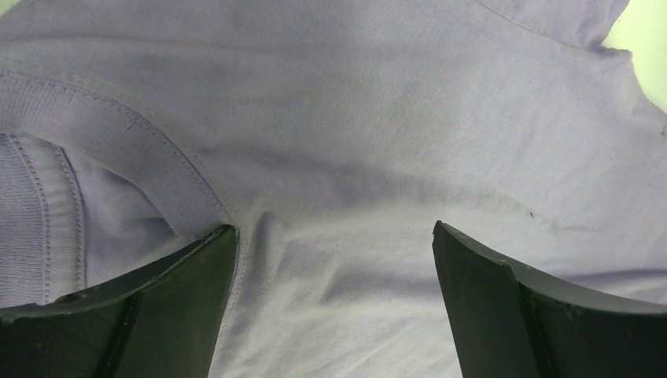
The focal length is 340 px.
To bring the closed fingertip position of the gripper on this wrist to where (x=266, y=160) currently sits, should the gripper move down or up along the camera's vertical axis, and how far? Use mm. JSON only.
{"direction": "up", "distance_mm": 32}

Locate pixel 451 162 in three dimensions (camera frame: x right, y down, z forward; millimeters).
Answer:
(63, -16, 191)

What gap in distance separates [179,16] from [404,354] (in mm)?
226

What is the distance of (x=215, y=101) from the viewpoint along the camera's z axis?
135mm

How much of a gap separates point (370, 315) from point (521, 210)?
0.12 meters

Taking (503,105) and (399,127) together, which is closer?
(399,127)

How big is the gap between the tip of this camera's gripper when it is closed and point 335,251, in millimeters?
33

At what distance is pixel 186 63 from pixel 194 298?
0.281ft

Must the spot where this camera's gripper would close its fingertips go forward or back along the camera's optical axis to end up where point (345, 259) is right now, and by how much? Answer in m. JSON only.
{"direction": "forward", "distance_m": 0.034}

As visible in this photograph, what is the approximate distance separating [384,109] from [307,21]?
53 millimetres

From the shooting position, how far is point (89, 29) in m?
0.11

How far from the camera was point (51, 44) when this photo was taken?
0.11 meters

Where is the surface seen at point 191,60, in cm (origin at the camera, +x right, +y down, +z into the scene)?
(-5.6, -4.9, 12.8)

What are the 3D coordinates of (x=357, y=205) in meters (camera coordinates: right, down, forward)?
(0.009, 0.007, 0.175)

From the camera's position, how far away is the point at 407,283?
0.680 feet

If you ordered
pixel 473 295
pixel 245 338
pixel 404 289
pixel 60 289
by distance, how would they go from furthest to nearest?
pixel 404 289 > pixel 245 338 > pixel 60 289 > pixel 473 295

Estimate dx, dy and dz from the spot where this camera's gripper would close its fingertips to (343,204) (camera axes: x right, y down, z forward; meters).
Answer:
(0.004, -0.011, 0.022)

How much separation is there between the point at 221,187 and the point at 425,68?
4.38 inches

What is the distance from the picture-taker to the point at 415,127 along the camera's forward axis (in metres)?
0.17

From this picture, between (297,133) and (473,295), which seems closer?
(473,295)

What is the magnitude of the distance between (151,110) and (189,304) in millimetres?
74

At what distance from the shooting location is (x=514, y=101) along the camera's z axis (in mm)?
195

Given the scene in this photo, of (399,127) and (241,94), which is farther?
(399,127)

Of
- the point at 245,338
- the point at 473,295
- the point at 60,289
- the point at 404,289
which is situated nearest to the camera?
the point at 473,295

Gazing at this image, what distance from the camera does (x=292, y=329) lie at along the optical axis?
18.4cm

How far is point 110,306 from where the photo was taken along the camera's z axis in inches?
2.62

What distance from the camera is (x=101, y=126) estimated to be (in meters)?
0.12
